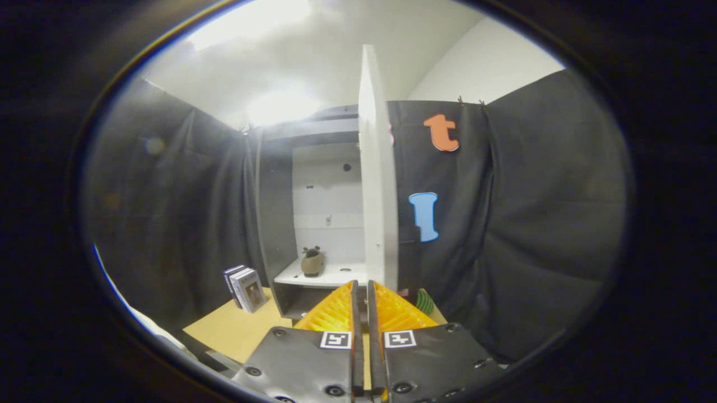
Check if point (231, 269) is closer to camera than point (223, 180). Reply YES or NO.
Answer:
YES.
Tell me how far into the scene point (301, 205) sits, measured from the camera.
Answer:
826 mm.
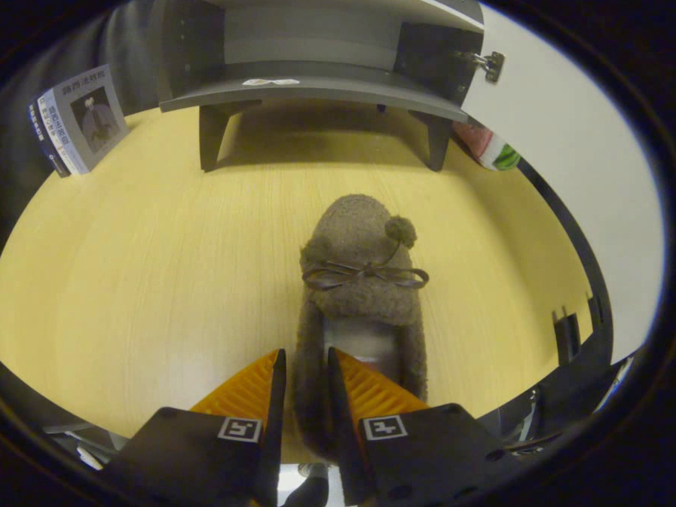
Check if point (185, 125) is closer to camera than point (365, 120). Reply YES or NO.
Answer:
YES.
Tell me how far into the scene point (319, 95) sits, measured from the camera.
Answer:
190 mm.
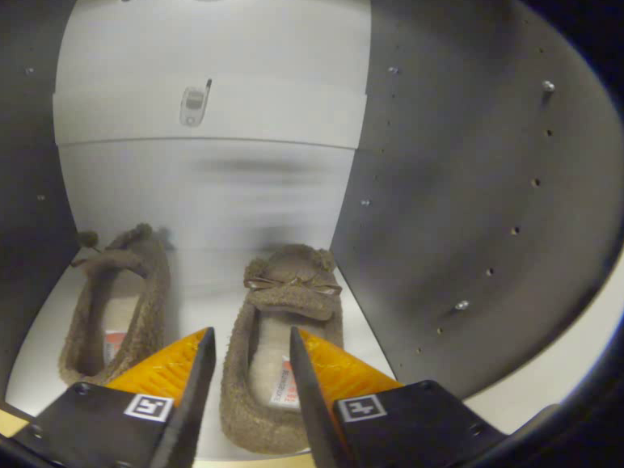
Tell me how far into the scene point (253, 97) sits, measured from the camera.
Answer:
228 mm.
